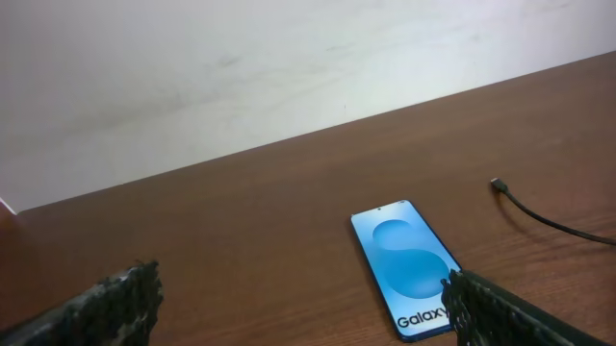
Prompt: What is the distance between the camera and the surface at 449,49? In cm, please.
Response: 59.0 cm.

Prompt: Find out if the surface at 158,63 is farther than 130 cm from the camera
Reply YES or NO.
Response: NO.

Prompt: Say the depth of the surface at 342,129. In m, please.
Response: 0.609 m.

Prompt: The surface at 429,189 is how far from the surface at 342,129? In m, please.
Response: 0.258 m.

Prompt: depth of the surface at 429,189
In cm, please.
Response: 39.1 cm.

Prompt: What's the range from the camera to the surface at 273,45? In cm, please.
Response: 55.6 cm.

